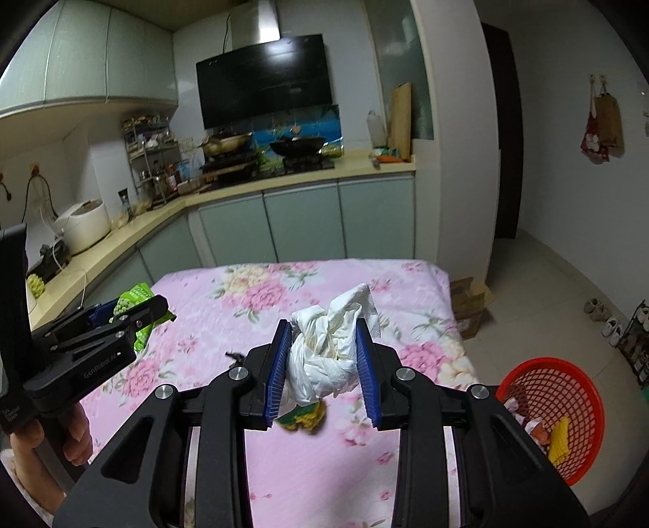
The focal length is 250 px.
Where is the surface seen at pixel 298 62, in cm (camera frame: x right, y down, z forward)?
(-14.5, -125.8, 116.0)

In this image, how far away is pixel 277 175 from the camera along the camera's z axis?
120.0cm

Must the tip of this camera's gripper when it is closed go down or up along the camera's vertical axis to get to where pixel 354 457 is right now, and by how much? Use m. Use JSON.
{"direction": "down", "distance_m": 0.153}

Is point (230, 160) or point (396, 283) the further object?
point (230, 160)

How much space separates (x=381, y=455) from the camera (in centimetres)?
18.9

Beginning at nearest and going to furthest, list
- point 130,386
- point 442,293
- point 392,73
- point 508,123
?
point 130,386 → point 442,293 → point 392,73 → point 508,123

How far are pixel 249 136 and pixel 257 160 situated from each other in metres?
0.281

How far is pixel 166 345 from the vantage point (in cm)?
35.9

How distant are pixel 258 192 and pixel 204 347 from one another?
37.30 inches

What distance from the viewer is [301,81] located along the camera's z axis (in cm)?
123.1

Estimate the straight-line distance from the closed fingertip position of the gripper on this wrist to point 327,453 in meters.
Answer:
0.170

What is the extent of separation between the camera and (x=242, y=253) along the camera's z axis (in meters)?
1.305

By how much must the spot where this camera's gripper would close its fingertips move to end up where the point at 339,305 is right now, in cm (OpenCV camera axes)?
(0.8, -1.6, 0.0)

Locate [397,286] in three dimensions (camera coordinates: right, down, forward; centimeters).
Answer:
(13.4, 3.5, 43.3)

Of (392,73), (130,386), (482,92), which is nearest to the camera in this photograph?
(130,386)

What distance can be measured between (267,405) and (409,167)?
122.8cm

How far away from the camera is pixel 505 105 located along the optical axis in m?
1.323

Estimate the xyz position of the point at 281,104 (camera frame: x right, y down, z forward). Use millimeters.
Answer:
(-252, -1011, 1308)

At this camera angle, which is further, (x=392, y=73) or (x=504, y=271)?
(x=504, y=271)

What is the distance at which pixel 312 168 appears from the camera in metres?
1.231

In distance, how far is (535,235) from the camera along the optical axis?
1.658 meters

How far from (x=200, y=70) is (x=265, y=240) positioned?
1.267 m

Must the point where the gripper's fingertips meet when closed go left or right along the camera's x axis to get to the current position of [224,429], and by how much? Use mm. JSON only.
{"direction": "left", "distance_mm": 26}

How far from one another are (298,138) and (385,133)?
0.612 metres

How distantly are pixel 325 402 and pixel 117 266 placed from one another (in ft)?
2.725

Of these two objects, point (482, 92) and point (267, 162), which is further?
point (267, 162)

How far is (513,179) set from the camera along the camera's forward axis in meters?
1.646
